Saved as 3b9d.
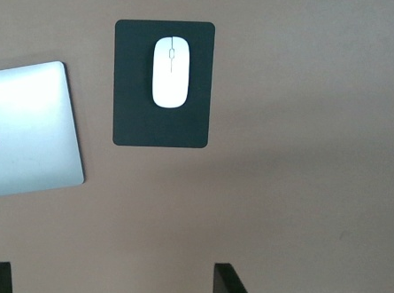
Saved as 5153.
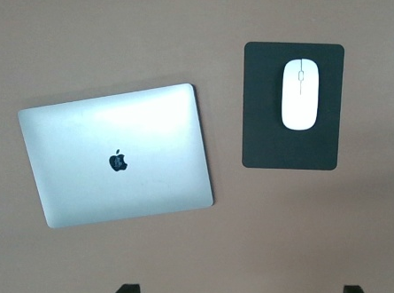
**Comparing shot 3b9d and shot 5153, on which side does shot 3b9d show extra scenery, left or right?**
right

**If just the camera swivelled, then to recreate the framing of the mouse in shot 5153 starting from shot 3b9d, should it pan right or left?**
left

